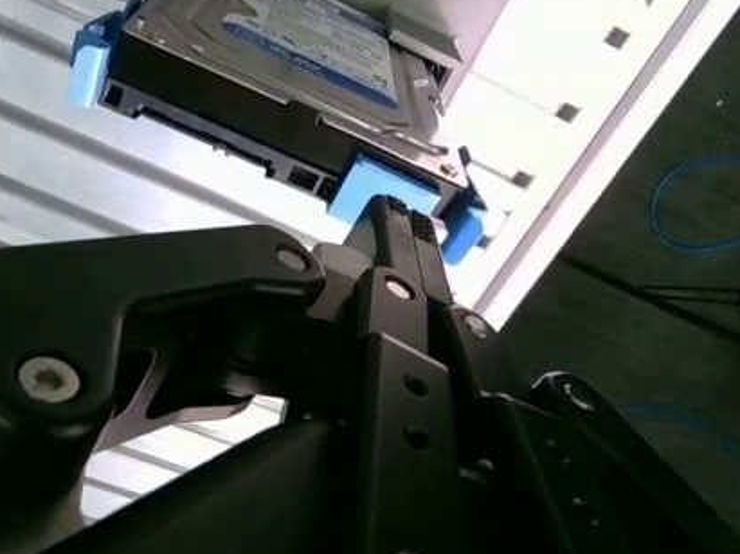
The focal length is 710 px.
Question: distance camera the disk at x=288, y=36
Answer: 23 centimeters

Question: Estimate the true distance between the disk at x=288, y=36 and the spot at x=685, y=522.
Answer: 18 centimeters

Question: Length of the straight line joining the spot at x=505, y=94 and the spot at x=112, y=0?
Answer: 19 centimeters

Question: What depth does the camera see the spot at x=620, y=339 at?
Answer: 143 centimeters

